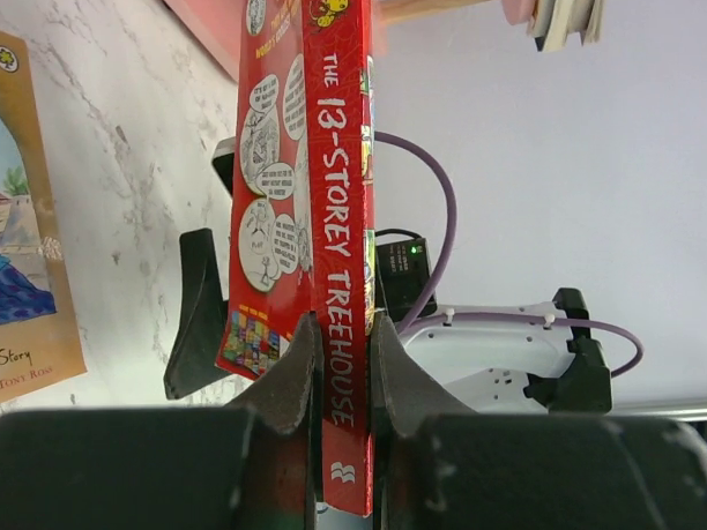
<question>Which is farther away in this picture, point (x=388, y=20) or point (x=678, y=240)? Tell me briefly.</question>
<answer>As for point (x=388, y=20) and point (x=678, y=240), the farther away is point (x=678, y=240).</answer>
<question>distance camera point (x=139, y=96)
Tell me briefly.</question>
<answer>The depth of point (x=139, y=96) is 38.3 cm.</answer>
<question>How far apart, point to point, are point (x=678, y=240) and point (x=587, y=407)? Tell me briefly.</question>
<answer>As the crow flies, point (x=678, y=240) to point (x=587, y=407) is 52.8 cm.</answer>
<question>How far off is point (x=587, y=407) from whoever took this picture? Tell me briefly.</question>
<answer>The range from the camera to point (x=587, y=407) is 42.0 cm.</answer>
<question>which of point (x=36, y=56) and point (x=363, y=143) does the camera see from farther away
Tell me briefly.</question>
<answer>Out of point (x=36, y=56) and point (x=363, y=143), the one further from the camera is point (x=36, y=56).</answer>
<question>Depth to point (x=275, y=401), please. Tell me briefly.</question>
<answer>Point (x=275, y=401) sits 7.8 cm from the camera.</answer>
